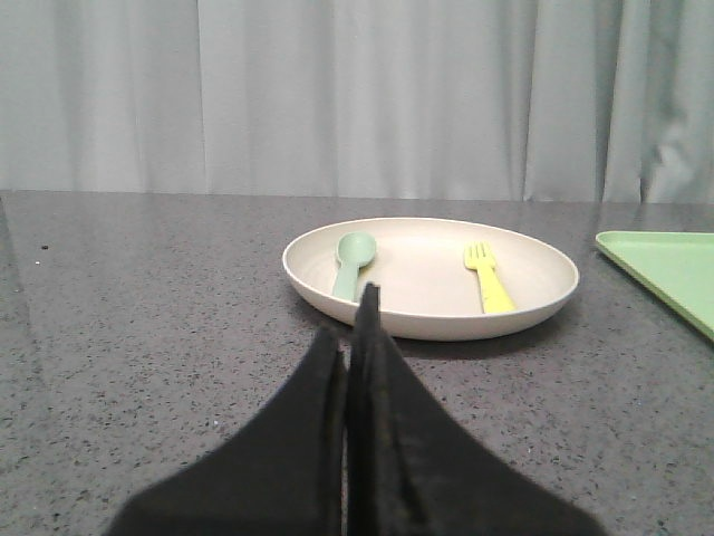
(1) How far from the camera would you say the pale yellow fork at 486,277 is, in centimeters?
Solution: Around 44.4 cm
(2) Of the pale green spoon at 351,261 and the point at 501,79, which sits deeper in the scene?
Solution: The point at 501,79
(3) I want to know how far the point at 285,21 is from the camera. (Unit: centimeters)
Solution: Around 71.0 cm
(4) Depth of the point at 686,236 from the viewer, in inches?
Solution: Around 22.7 in
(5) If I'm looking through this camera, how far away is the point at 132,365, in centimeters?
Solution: Around 33.1 cm
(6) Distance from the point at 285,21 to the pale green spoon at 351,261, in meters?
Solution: Around 0.397 m
